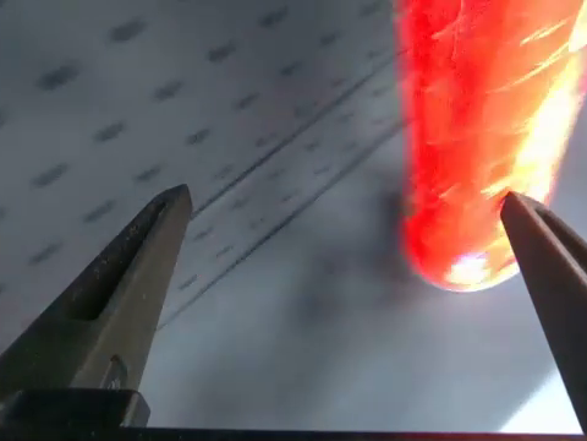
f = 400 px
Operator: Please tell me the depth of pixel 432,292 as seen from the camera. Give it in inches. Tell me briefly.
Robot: The distance between the lens and pixel 432,292 is 8.1 in.
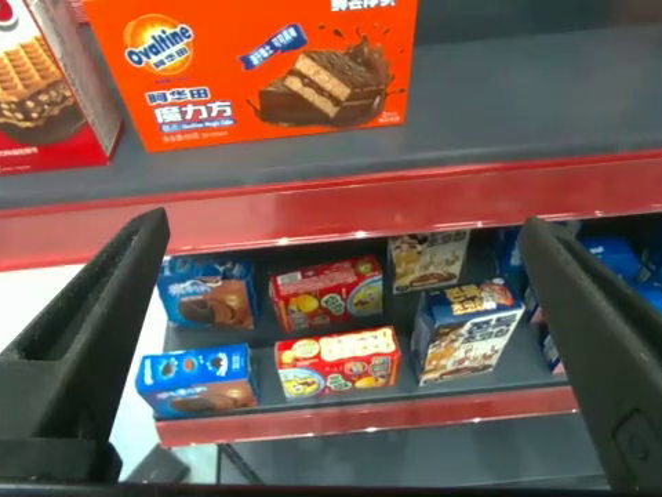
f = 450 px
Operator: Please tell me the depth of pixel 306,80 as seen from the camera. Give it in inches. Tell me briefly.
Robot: The distance between the lens and pixel 306,80 is 10.3 in.
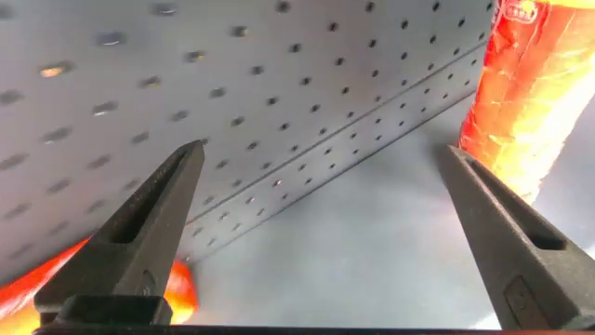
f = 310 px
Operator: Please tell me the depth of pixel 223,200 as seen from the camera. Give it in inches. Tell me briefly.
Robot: The distance between the lens and pixel 223,200 is 8.9 in.
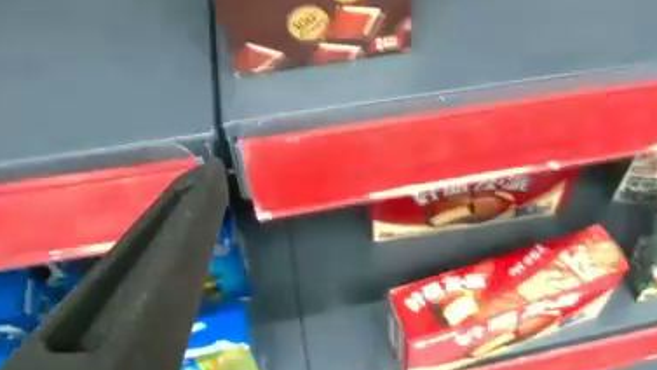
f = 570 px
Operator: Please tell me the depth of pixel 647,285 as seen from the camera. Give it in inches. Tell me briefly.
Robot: The distance between the lens and pixel 647,285 is 24.2 in.
